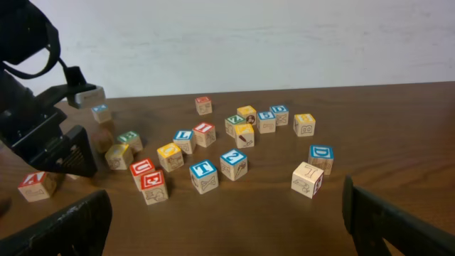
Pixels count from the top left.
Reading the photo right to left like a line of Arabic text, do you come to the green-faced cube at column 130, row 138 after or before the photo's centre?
after
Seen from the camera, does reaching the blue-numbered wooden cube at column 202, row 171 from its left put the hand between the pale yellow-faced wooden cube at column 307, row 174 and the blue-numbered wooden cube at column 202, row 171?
no
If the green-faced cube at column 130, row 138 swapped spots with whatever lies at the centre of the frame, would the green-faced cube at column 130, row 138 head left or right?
right
